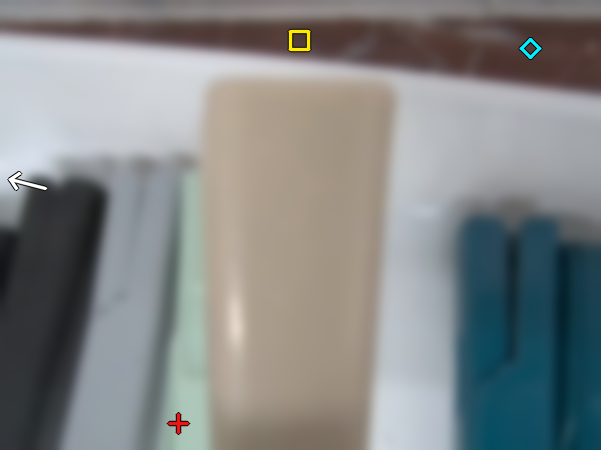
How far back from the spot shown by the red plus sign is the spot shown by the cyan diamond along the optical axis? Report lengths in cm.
~7.8 centimetres
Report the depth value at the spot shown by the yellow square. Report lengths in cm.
~25.3 centimetres
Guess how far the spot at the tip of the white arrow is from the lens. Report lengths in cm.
~23.2 centimetres
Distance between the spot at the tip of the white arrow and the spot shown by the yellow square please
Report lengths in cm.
~17.1 centimetres
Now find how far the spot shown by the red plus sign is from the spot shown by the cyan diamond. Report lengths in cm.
~24.5 centimetres
